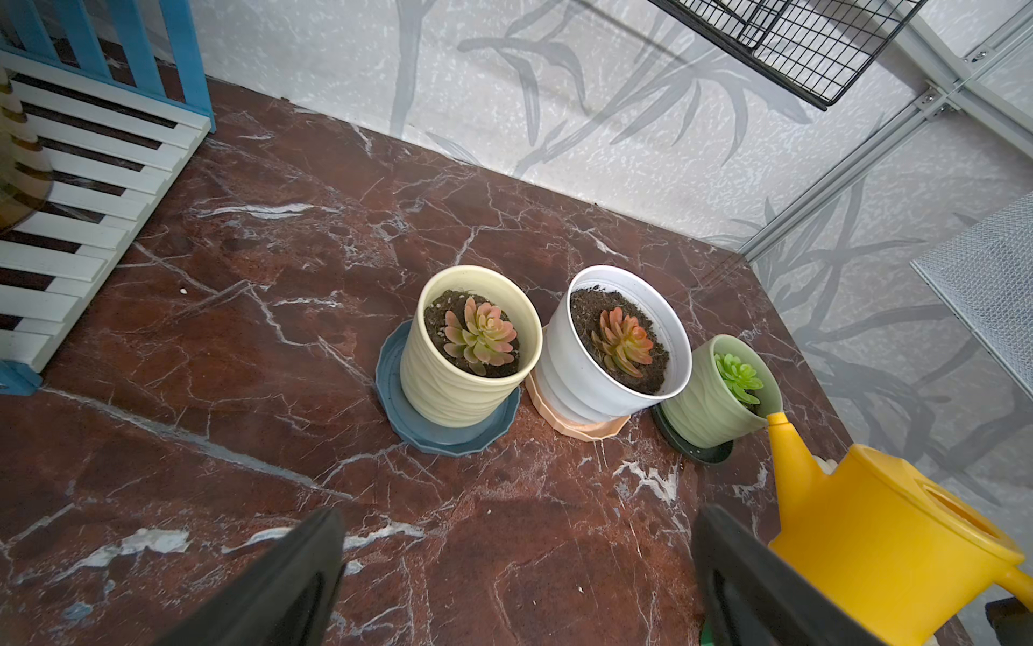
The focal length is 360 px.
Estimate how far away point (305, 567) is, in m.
0.081
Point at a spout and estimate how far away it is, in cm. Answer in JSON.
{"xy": [798, 472], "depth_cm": 32.0}
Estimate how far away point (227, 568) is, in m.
0.225
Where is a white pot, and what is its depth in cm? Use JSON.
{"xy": [579, 391], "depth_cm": 31.2}
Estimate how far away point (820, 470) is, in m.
0.315
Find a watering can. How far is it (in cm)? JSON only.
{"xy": [880, 536], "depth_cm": 25.4}
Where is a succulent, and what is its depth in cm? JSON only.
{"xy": [625, 346], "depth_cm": 33.0}
